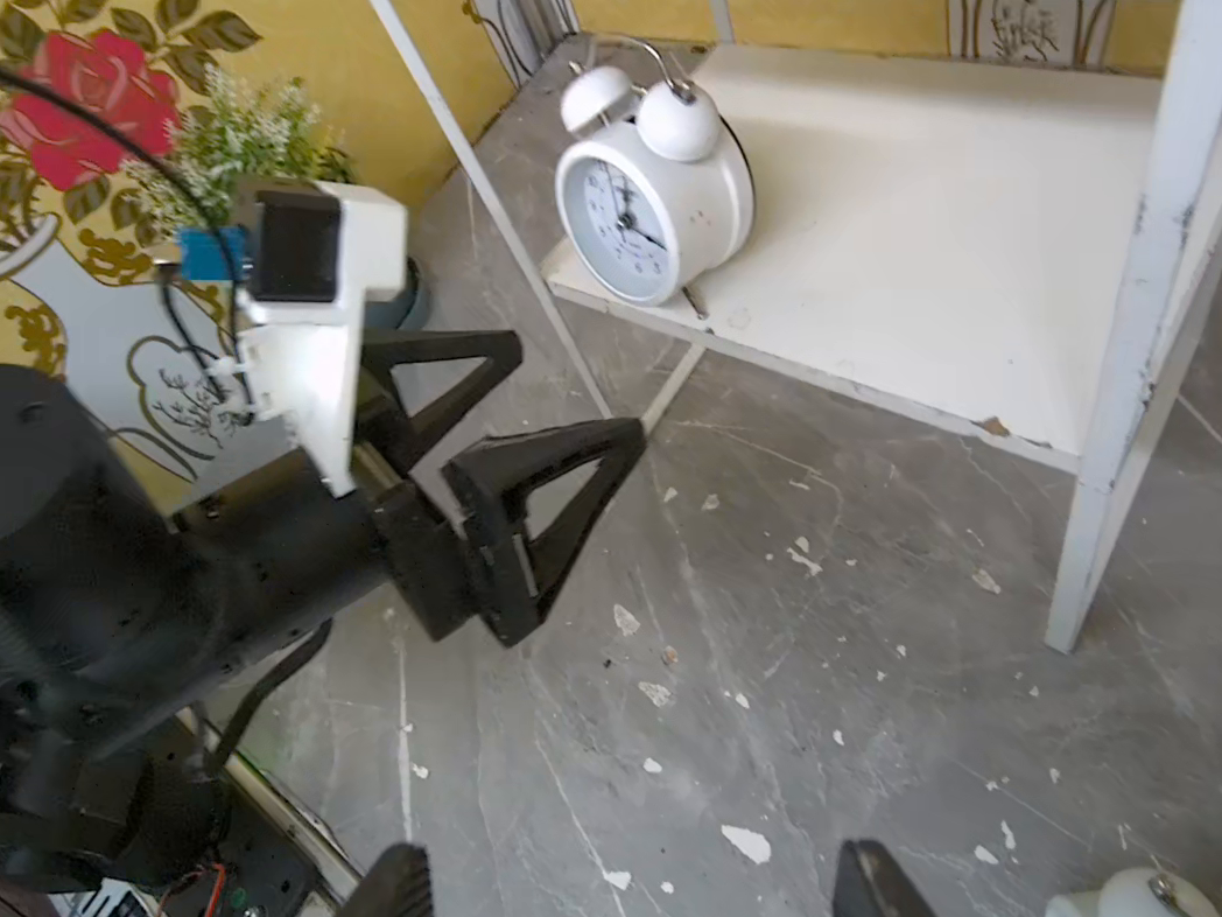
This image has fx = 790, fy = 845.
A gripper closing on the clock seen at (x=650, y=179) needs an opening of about 8.1 centimeters.
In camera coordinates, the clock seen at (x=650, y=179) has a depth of 31.9 centimeters.
